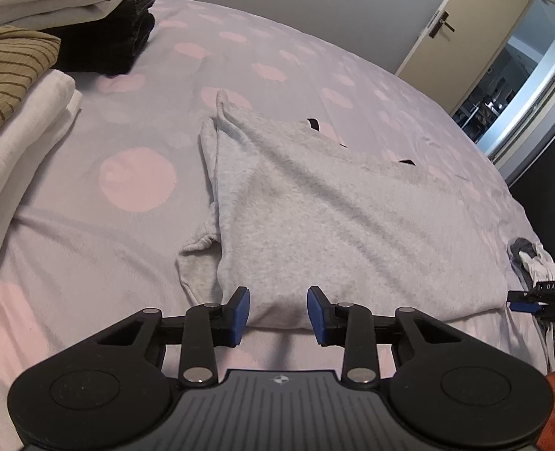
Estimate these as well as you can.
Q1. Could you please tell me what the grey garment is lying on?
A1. The grey garment is lying on a bed with a spotted cover.

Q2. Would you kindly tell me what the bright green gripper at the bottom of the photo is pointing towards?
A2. The gripper is actually black, and it points towards the grey cloth.

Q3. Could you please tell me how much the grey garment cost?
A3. I'm sorry, but the photo can't show how much the garment cost.

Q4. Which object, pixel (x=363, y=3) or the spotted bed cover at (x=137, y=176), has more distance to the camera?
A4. Pixel (x=363, y=3)

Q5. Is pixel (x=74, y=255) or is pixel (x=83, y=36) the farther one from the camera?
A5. Pixel (x=83, y=36)

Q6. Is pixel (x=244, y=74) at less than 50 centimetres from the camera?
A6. Yep

